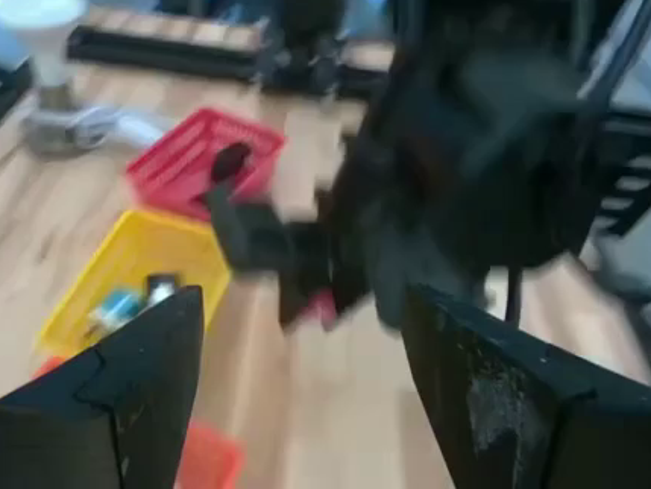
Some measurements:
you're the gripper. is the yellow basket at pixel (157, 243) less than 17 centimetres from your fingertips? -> No.
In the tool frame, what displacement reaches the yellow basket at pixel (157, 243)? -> Left 11.1 centimetres / down 12.3 centimetres / forward 33.1 centimetres.
